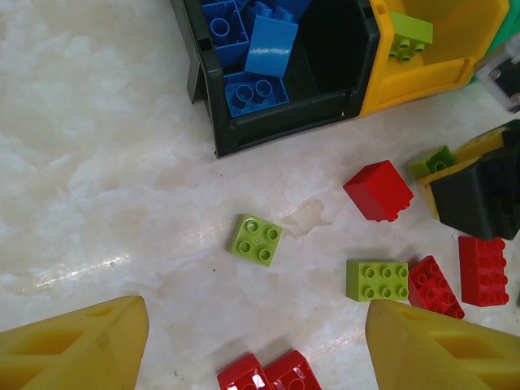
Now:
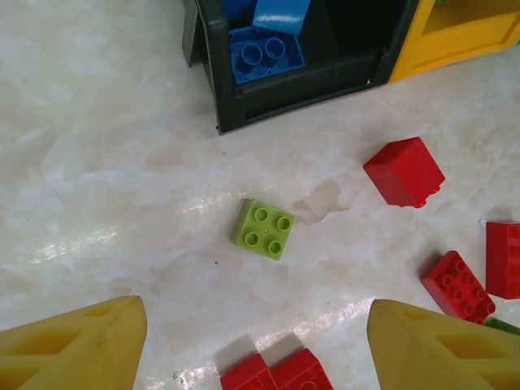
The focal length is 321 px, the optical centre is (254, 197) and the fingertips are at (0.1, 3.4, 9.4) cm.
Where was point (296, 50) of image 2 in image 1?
[282, 89]
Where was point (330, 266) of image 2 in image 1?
[316, 275]
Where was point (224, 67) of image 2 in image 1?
[221, 105]
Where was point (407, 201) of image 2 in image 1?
[382, 216]
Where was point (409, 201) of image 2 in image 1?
[383, 215]
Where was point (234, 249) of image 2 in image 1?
[230, 257]
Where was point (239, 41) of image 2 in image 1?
[234, 83]
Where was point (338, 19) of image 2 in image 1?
[316, 64]
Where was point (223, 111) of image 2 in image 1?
[220, 140]
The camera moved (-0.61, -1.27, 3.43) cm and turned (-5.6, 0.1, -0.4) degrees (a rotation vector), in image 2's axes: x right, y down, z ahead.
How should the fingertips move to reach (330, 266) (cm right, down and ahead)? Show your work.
Same point in image 1: (316, 275)
Lens distortion: small
With the camera's turn undone = (316, 275) rotated by (5.6, -0.1, 0.4) degrees = (314, 243)
Parallax in y = 243 - 266 = -23 px
Pixels from centre = 243 - 197 = 46 px
Depth = (focal length × move down - pixels from centre × move ahead) / parallax = (321 × (-1.27) - 46 × 3.43) / (-23) = (-407.67 - 157.78) / (-23) = -565.45 / (-23) = 24.6 cm
Right of the camera = (x - centre x) × depth / focal length = (330 - 254) × 24.6 / 321 = 5.8 cm
Down from the camera = (y - centre y) × depth / focal length = (266 - 197) × 24.6 / 321 = 5.3 cm
Offset = (right, down, depth) - fingertips = (5.8, 5.3, 24.6) - (0.1, 3.4, 9.4) = (5.7, 1.9, 15.2) cm
Between the fingers? no
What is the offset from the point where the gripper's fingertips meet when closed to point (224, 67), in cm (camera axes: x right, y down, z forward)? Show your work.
Same point in image 1: (221, 105)
Lens distortion: small
With the camera's turn undone = (221, 105) rotated by (5.6, -0.1, 0.4) degrees = (220, 70)
Parallax in x = 220 - 224 = -4 px, too small to triangulate
Depth ≈ 15.3 cm
Right of the camera = (x - centre x) × depth / focal length = (224 - 254) × 15.3 / 321 = -1.4 cm
Down from the camera = (y - centre y) × depth / focal length = (67 - 197) × 15.3 / 321 = -6.2 cm
Offset = (right, down, depth) - fingertips = (-1.4, -6.2, 15.3) - (0.1, 3.4, 9.4) = (-1.5, -9.6, 5.9) cm
Between the fingers? no
